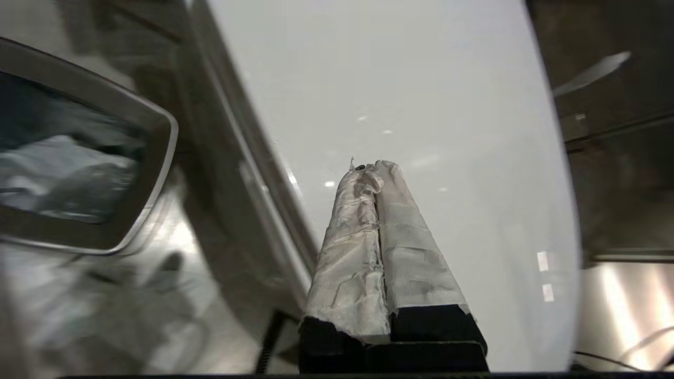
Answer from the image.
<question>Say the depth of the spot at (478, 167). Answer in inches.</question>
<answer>It's 14.3 in away.</answer>
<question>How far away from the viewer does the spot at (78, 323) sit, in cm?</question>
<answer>It's roughly 54.9 cm from the lens.</answer>
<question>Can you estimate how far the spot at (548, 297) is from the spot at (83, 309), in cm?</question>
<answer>Just about 68.1 cm.</answer>
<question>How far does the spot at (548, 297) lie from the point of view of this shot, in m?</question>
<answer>Somewhere near 0.390 m.</answer>
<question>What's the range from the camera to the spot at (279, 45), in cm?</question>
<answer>28.6 cm, roughly.</answer>
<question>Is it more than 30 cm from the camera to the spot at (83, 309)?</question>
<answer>Yes</answer>
